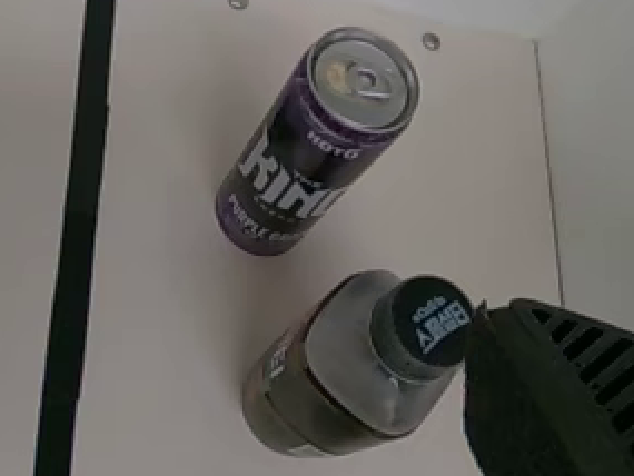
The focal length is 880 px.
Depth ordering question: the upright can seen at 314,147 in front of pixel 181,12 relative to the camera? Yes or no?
Yes
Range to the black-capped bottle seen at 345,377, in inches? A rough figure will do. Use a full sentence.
In camera coordinates, the black-capped bottle seen at 345,377 has a depth of 15 inches.
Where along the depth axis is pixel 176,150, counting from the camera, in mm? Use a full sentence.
Pixel 176,150 sits 524 millimeters from the camera.
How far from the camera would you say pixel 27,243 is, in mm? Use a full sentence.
From the viewpoint of this photo, pixel 27,243 is 468 millimeters away.
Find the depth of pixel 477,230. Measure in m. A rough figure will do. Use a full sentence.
The depth of pixel 477,230 is 0.58 meters.
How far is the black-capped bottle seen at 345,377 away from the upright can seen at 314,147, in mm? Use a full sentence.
The black-capped bottle seen at 345,377 and the upright can seen at 314,147 sit about 107 millimeters from each other.
